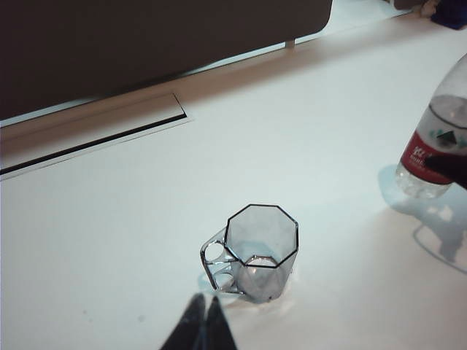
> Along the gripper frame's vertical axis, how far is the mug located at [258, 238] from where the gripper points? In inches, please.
down: 7.7in
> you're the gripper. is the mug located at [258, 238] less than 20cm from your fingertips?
no
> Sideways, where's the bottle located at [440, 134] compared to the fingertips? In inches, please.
right: 8.9in
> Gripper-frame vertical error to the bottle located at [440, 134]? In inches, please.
down: 2.3in
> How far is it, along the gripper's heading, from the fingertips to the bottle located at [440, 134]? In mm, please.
approx. 279mm
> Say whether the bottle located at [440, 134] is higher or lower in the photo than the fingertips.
higher
